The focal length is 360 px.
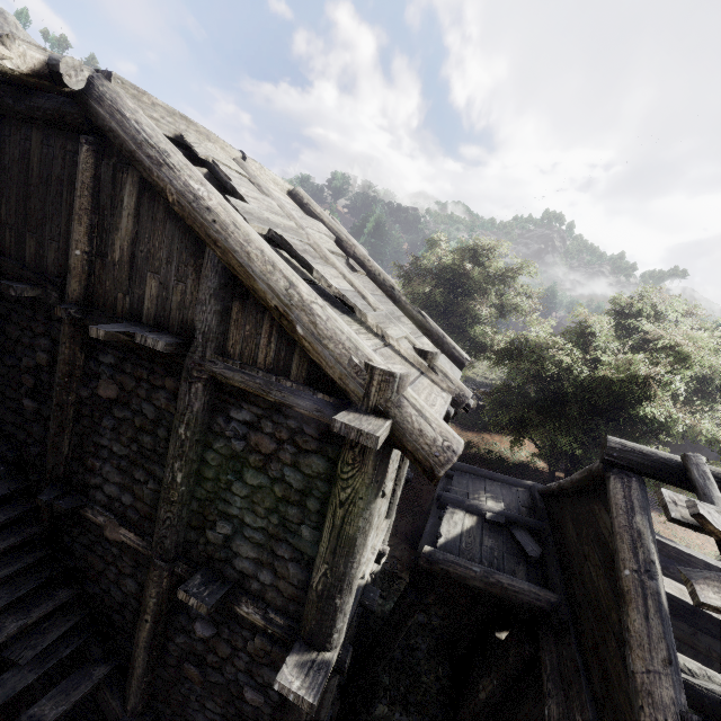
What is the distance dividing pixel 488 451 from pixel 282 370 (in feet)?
48.8

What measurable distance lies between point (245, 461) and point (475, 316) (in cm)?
1605

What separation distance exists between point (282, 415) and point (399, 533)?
9495mm

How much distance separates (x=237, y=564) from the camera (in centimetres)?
472

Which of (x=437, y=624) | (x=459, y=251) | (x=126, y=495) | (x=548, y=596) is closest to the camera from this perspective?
(x=126, y=495)

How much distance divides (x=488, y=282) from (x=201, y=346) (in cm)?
1668

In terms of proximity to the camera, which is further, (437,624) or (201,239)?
(437,624)

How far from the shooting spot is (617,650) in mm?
4160

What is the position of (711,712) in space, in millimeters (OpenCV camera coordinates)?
(4856, 4871, 4988)

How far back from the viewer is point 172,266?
4.74m

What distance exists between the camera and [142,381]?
5082 mm

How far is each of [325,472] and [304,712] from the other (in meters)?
2.97

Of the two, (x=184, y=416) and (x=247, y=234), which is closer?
(x=247, y=234)

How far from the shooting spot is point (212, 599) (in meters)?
4.42

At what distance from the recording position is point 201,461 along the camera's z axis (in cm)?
480

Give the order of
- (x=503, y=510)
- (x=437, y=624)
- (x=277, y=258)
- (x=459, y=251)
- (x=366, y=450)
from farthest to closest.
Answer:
(x=459, y=251)
(x=437, y=624)
(x=503, y=510)
(x=277, y=258)
(x=366, y=450)

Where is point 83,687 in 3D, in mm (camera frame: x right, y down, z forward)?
(-3998, 4731, 5211)

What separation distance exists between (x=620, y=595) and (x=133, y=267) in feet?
24.2

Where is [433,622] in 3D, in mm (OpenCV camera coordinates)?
(1935, 6976, 9602)

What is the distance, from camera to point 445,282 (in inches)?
795

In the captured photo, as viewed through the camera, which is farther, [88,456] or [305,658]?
[88,456]

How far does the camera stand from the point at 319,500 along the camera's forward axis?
429cm

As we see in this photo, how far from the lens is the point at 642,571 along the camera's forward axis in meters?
4.20
